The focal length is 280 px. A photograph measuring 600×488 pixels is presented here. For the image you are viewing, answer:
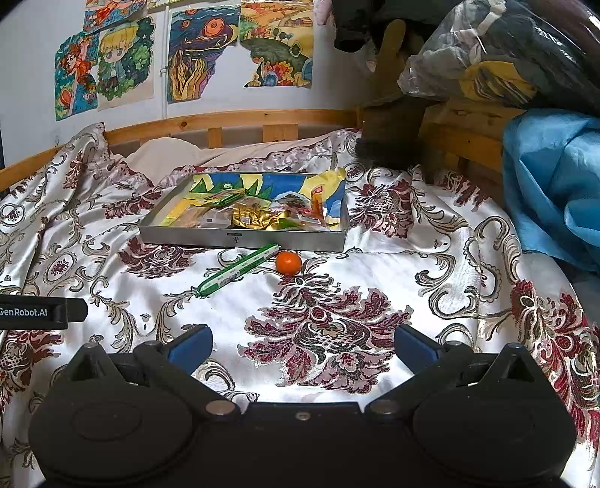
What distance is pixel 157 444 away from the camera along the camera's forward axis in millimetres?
39

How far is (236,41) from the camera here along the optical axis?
0.75 metres

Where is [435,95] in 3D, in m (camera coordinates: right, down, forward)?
(0.237, -0.293, 0.399)

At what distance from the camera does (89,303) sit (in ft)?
0.95

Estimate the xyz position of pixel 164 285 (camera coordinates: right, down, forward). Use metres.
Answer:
(-0.187, 0.035, 0.342)

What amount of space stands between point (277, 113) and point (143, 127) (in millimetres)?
485

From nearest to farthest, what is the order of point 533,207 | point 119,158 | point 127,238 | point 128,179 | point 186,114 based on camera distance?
1. point 533,207
2. point 127,238
3. point 128,179
4. point 119,158
5. point 186,114

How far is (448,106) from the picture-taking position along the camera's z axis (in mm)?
503

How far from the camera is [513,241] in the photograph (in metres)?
0.24

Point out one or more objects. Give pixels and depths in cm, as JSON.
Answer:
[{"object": "snack-filled tray", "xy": [240, 237], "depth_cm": 41.8}, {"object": "bedspread", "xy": [375, 293], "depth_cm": 31.2}]

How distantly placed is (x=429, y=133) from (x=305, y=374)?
58.5cm

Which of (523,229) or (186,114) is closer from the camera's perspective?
(523,229)

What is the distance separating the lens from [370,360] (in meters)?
0.23

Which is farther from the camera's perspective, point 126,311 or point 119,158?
point 119,158

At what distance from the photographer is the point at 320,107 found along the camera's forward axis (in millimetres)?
910

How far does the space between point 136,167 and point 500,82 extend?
0.91 m

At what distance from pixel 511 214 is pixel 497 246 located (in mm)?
70

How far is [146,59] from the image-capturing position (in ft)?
2.33
